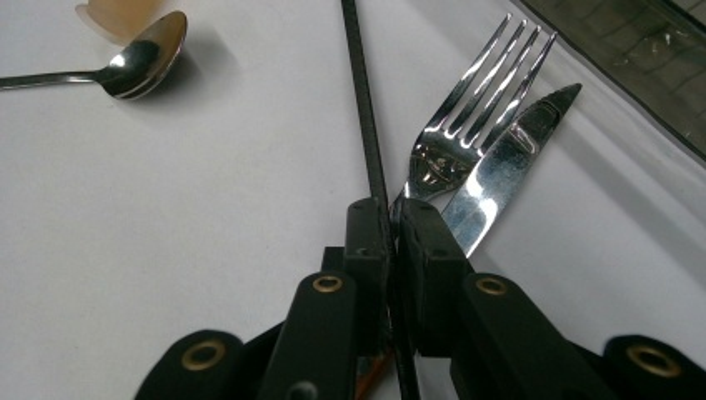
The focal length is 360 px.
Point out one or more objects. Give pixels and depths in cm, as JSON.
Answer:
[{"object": "black chopstick", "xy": [362, 107], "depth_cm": 13.5}, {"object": "fork", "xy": [457, 132], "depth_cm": 12.7}]

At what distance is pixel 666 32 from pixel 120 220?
184mm

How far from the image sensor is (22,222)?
13.4 cm

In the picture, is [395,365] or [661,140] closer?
[395,365]

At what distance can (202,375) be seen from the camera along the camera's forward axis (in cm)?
5.0

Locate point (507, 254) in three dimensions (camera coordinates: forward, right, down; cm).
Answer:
(11.4, 4.9, 1.7)

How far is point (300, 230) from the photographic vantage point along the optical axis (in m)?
0.122

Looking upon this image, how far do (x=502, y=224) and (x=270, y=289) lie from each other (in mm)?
78

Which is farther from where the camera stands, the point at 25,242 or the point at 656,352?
the point at 25,242

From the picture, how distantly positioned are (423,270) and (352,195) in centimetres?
5.7

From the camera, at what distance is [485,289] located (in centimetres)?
6.7

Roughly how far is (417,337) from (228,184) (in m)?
0.087

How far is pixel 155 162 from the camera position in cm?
13.7

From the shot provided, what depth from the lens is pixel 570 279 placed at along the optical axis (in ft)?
0.358

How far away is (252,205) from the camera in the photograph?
127 mm

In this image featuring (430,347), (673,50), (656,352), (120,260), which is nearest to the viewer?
(656,352)

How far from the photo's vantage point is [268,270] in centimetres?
11.9

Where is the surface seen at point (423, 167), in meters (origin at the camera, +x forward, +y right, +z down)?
(0.123, 0.024, -0.011)
